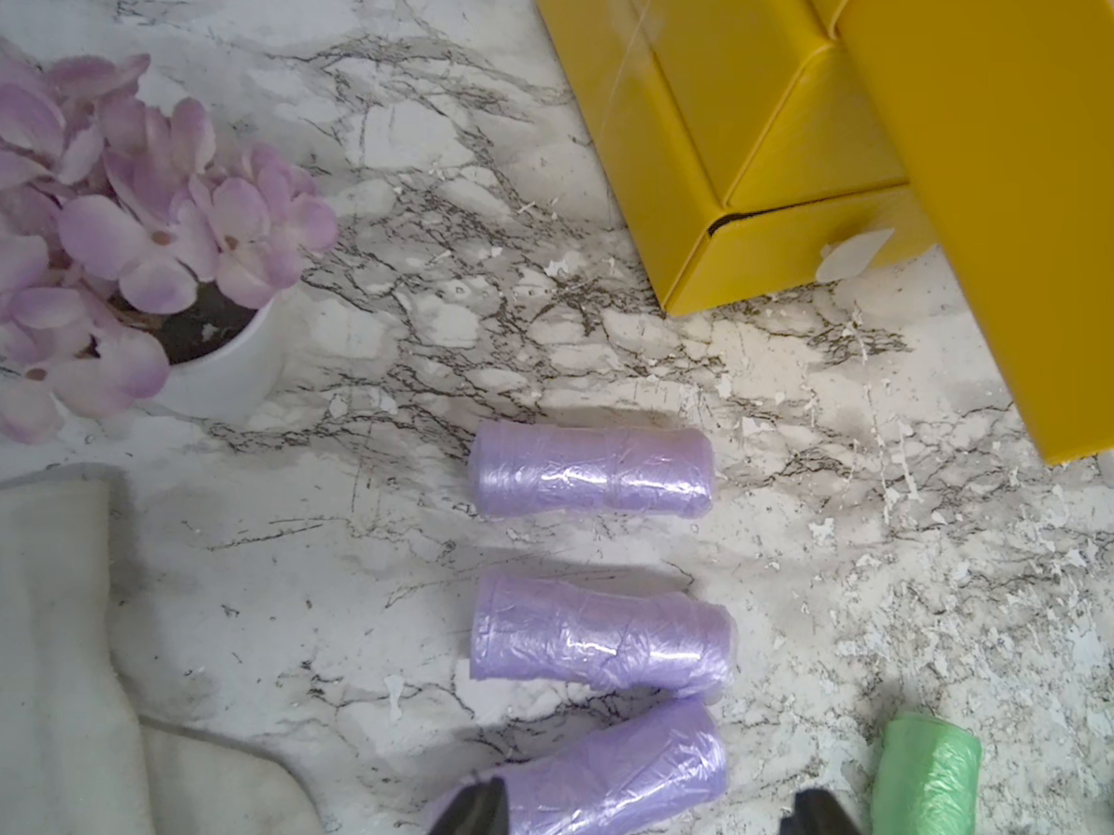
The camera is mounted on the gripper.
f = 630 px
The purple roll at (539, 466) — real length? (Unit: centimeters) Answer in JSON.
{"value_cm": 10}

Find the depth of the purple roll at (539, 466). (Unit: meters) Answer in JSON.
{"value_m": 0.25}

